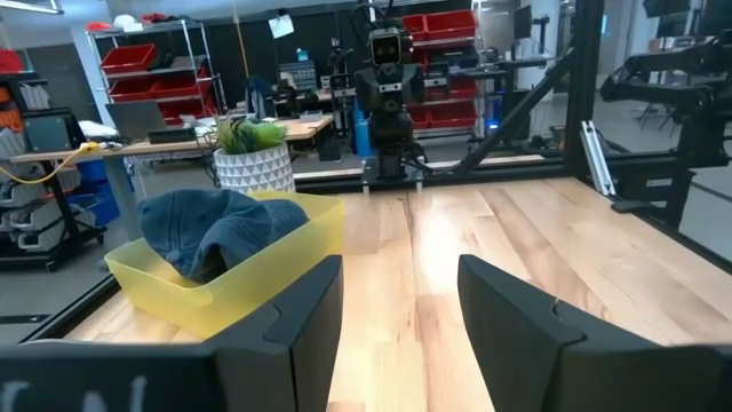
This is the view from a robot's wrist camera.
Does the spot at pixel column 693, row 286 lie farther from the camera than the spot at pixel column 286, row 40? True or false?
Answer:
False.
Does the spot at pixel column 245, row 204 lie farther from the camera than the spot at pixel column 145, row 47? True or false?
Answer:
False.
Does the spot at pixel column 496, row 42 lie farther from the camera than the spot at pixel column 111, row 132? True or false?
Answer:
True.
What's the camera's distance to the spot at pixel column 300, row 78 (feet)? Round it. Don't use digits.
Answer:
Fourteen feet.
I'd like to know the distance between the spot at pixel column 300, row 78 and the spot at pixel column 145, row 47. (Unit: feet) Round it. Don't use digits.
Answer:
Six feet.
